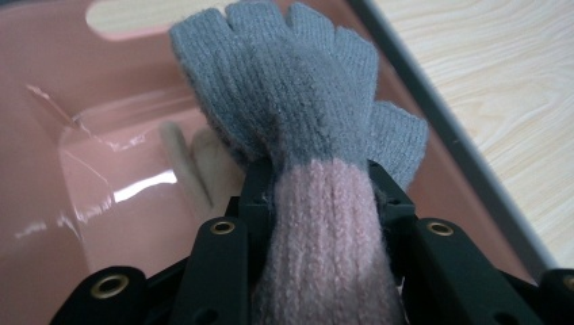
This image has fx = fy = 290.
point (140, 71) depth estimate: 18cm
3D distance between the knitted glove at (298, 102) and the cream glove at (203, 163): 11cm
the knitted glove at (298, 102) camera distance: 9cm
